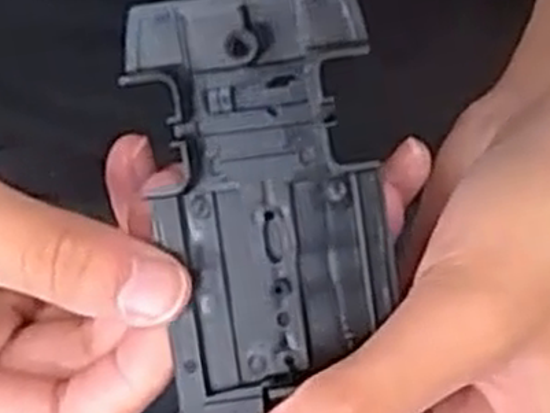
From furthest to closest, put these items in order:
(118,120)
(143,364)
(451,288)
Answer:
(118,120) > (143,364) > (451,288)

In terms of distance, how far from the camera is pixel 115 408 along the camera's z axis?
0.214 meters

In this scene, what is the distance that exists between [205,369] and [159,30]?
70 mm

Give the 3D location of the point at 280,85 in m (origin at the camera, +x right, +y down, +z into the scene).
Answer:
(0.001, -0.024, 0.205)

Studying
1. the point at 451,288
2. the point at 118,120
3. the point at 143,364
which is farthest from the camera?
the point at 118,120

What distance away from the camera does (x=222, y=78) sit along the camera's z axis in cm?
20.8

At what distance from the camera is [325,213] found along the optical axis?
0.208 metres

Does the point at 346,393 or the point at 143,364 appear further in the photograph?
the point at 143,364

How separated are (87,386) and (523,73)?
0.397ft

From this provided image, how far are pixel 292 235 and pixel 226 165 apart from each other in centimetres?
2.0

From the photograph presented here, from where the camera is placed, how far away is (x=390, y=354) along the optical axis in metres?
0.192

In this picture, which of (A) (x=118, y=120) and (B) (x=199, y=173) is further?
(A) (x=118, y=120)

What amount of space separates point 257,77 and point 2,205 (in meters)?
0.055

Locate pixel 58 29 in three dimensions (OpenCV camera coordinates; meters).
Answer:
(-0.073, -0.060, 0.355)

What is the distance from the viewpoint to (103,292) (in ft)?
0.666

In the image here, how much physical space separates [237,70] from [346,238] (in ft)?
0.133

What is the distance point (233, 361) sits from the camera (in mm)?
212

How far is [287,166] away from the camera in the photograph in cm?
20.5

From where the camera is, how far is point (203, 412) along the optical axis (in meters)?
0.212

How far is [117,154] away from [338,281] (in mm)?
59

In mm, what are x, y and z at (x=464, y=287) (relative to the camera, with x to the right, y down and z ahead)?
(36, 15, 191)

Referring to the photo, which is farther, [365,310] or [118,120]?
[118,120]

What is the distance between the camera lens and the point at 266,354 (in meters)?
0.211
